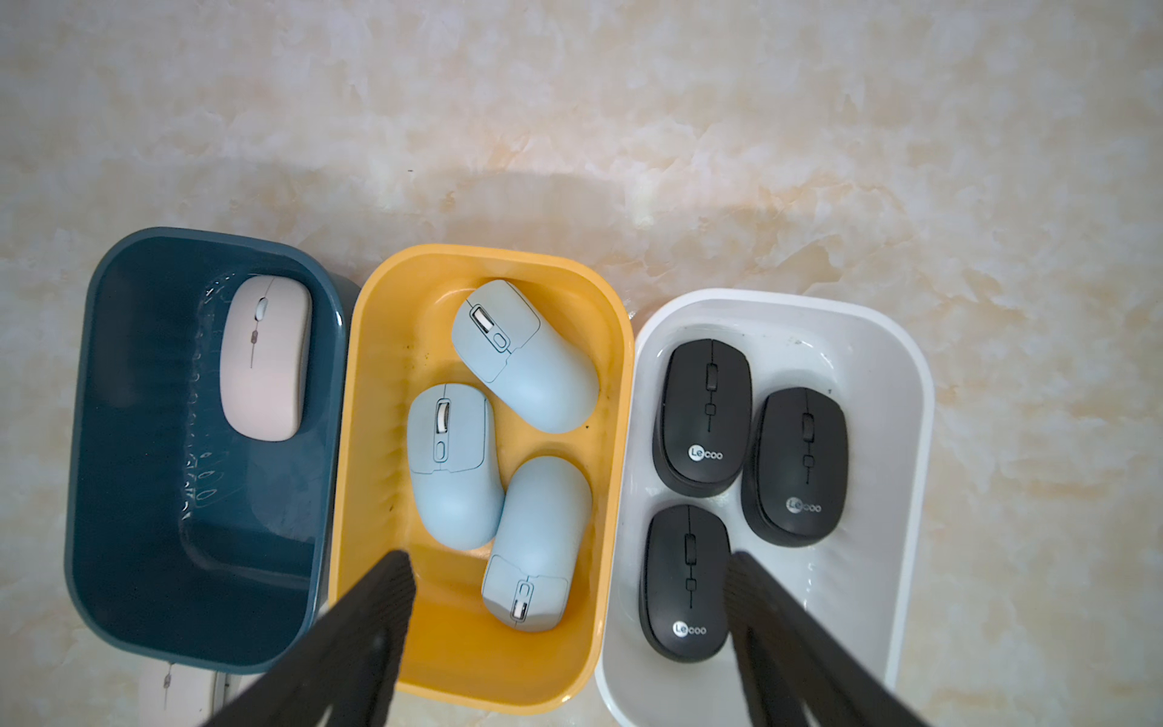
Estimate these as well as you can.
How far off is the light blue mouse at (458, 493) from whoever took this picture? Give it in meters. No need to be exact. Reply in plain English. The z-distance from the camera to the light blue mouse at (458, 493) is 0.26 m.
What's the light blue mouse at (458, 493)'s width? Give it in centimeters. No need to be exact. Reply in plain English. A gripper closing on the light blue mouse at (458, 493) needs an opening of about 6 cm.
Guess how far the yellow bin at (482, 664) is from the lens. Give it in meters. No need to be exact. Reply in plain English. The distance from the camera to the yellow bin at (482, 664) is 0.25 m.
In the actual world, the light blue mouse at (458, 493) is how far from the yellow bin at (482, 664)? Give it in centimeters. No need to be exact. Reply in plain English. The distance of the light blue mouse at (458, 493) from the yellow bin at (482, 664) is about 10 cm.
